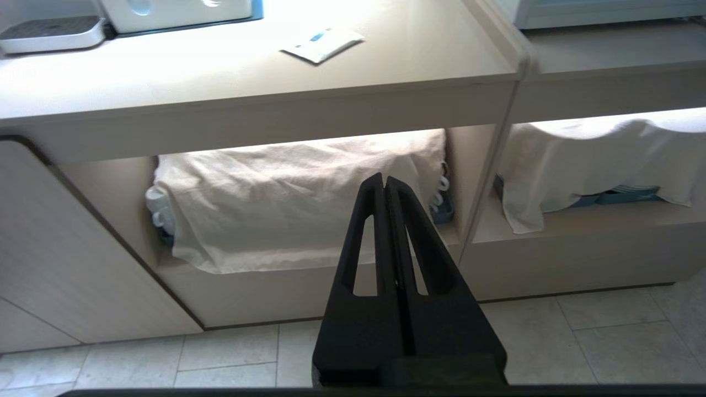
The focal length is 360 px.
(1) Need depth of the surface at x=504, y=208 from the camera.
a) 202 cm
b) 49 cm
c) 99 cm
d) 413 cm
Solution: c
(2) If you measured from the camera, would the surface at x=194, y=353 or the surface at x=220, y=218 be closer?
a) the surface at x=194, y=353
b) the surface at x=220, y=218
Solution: b
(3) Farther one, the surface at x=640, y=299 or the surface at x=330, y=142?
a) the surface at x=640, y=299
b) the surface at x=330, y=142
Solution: a
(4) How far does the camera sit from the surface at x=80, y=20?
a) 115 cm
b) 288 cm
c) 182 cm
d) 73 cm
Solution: d
